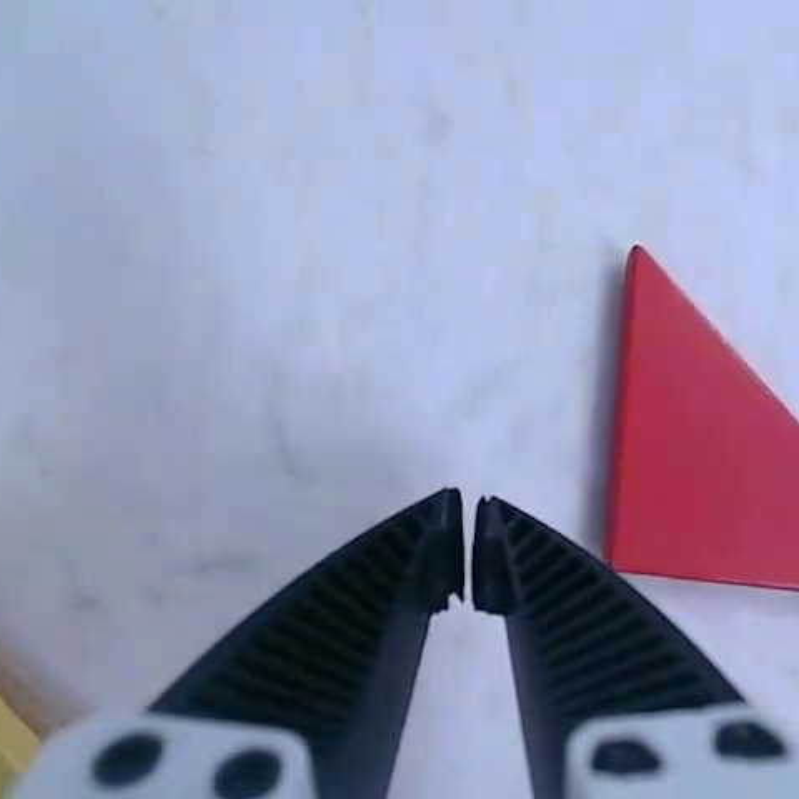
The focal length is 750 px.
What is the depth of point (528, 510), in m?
0.159
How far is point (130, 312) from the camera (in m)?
0.171
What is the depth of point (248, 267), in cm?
17.0
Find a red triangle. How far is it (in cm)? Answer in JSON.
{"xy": [726, 495], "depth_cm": 15.3}
